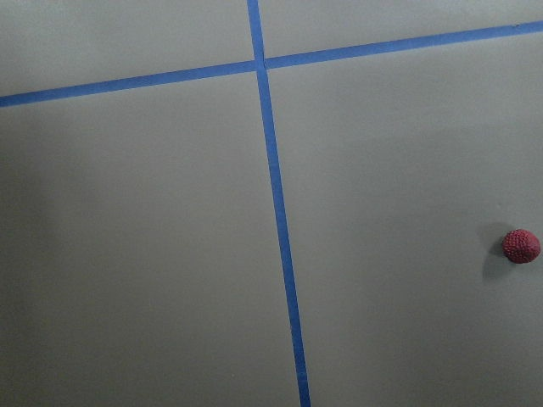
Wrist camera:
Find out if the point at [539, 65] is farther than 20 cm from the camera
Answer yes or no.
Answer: Yes
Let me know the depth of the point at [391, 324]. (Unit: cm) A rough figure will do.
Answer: 38 cm
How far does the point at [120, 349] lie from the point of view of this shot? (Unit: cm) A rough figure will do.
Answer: 39 cm
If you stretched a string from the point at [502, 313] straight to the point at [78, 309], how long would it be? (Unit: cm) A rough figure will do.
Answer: 41 cm
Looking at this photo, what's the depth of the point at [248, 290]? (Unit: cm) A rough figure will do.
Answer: 38 cm
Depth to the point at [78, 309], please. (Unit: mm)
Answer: 384 mm
